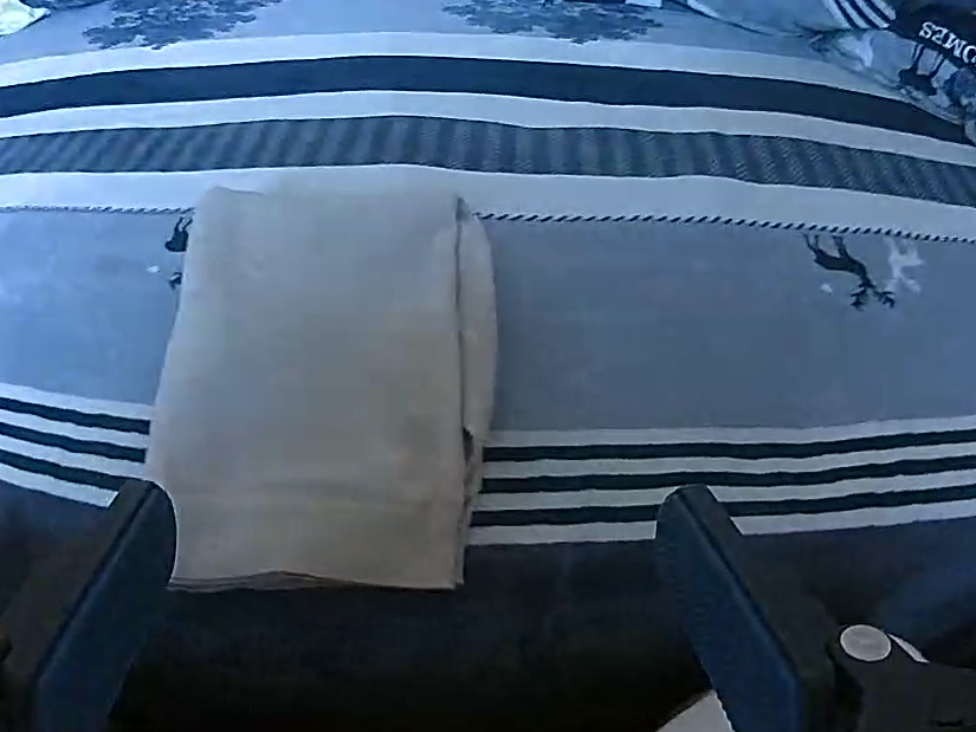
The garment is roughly 232mm across.
